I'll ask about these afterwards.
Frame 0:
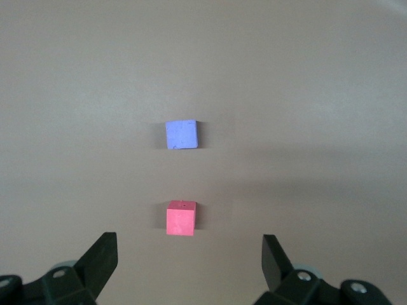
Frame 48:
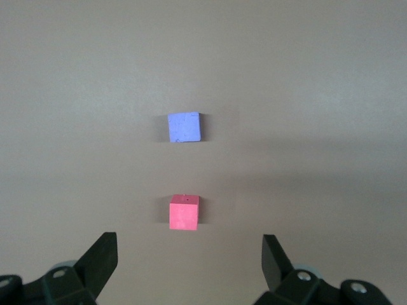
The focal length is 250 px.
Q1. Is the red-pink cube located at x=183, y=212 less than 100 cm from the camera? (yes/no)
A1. Yes.

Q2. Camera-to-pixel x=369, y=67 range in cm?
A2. 53.1 cm.

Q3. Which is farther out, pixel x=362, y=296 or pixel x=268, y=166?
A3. Pixel x=268, y=166.

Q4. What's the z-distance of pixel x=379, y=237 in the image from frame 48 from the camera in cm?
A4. 58.9 cm.

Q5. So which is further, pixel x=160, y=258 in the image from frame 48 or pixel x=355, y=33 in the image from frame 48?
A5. Pixel x=160, y=258 in the image from frame 48.

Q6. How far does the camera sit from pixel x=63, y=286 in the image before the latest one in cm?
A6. 9.9 cm.

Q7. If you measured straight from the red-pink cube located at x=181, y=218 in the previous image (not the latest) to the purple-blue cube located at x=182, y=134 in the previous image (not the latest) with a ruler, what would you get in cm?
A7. 18.3 cm.

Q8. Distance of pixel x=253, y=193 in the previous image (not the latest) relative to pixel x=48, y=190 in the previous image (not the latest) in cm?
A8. 49.7 cm.

